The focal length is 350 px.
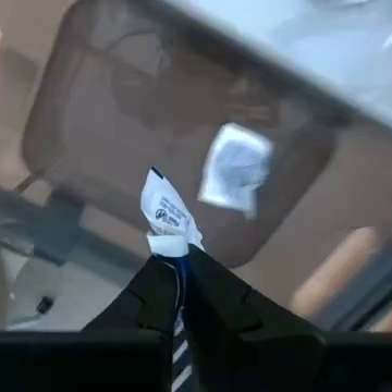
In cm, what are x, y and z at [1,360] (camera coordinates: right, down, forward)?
(-1.9, 1.6, 3.2)

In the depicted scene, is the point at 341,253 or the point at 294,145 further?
the point at 341,253

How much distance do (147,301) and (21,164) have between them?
0.635ft

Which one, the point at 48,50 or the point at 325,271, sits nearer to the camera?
the point at 48,50

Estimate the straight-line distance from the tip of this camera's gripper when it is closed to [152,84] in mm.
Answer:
126

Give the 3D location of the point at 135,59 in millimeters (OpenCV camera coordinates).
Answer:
(-35, -77, 196)

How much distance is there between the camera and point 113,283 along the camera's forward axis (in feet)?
0.86

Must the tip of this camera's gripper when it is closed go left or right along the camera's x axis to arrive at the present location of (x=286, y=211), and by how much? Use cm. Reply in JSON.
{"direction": "right", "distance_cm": 6.4}

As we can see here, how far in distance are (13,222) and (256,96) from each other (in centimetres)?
18.6

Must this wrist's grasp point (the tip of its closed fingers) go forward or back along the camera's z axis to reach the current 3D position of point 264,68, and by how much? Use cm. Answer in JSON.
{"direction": "forward", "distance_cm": 9.1}

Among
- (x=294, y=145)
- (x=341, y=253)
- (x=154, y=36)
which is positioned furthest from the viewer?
(x=341, y=253)

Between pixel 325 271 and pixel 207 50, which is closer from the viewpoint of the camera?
pixel 207 50

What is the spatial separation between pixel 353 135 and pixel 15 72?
0.664 feet

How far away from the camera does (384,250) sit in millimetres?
249

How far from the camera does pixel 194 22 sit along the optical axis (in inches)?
7.46

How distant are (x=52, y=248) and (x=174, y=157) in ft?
0.38

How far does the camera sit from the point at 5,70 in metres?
0.20

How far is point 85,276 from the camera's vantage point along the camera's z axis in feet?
0.85

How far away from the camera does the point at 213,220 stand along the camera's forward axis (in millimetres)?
239

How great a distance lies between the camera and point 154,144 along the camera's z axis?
21.7 cm

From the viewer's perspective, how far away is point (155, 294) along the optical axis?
70 mm

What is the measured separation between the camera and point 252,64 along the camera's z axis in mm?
199

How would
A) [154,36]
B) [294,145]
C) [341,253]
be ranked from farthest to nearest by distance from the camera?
1. [341,253]
2. [294,145]
3. [154,36]

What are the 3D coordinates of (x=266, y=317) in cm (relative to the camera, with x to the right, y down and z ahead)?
(1.2, 2.1, 6.4)

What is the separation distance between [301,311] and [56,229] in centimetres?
18.9

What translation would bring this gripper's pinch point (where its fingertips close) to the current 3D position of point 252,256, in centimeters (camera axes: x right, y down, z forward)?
(4.4, 2.3, 14.2)

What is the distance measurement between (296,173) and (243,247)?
0.200ft
